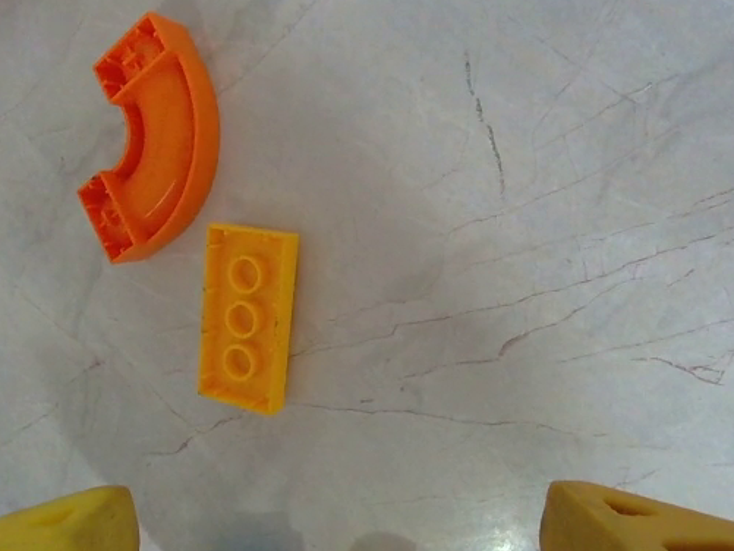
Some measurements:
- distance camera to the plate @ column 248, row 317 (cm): 20
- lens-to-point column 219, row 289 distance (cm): 20
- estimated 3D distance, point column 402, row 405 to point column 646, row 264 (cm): 9
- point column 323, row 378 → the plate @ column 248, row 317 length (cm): 3
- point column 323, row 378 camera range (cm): 20
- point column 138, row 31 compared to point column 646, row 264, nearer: point column 646, row 264
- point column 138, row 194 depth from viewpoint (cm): 21
